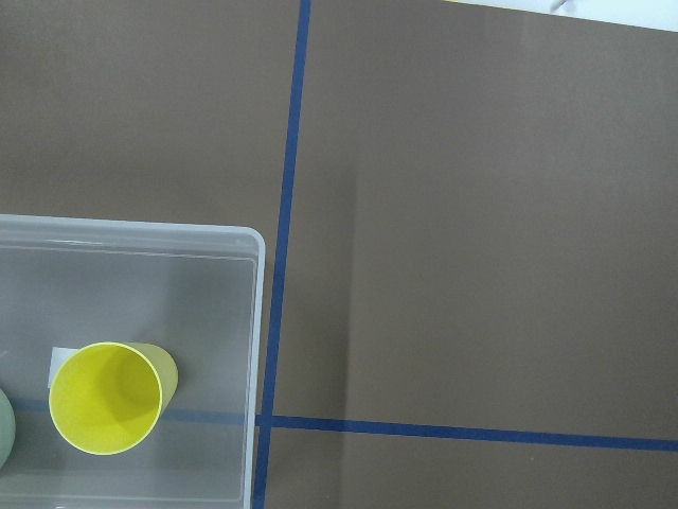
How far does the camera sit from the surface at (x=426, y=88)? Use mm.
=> 468 mm
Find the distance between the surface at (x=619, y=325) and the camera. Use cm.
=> 46.4 cm
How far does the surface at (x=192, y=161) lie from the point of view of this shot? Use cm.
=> 44.4 cm
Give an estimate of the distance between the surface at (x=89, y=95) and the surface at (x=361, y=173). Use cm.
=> 25.4 cm
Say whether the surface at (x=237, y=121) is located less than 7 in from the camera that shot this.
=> No
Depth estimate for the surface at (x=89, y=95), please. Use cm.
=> 44.1 cm
